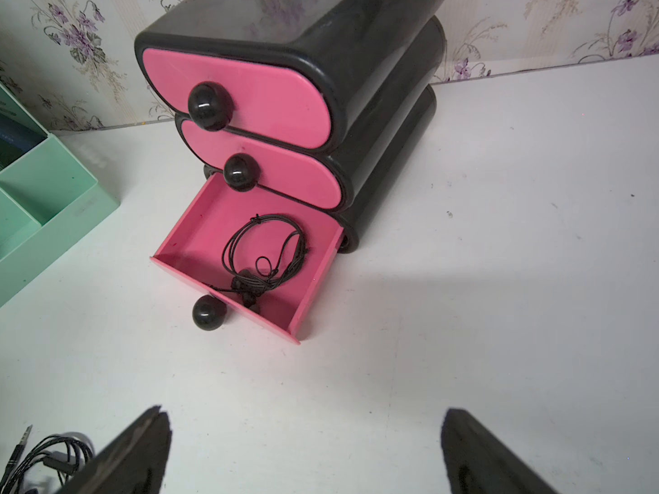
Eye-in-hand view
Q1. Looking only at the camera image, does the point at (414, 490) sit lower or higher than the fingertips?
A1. lower

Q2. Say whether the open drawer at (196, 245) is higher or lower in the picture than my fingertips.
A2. higher

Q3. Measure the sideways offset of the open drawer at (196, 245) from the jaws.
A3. left 5in

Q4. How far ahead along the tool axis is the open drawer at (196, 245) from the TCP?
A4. about 10in

